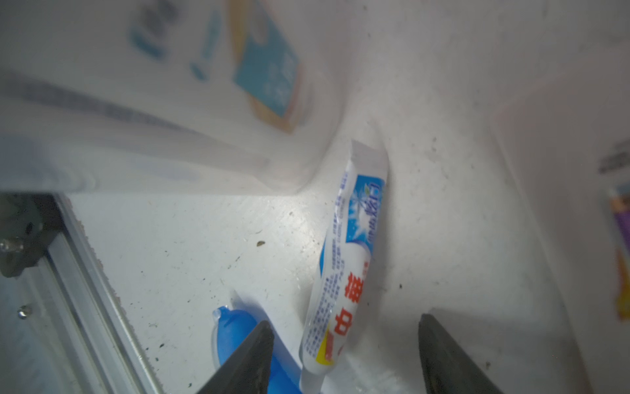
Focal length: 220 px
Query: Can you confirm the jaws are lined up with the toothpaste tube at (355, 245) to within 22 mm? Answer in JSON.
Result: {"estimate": false}
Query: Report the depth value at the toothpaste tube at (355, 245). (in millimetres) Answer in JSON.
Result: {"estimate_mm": 80}
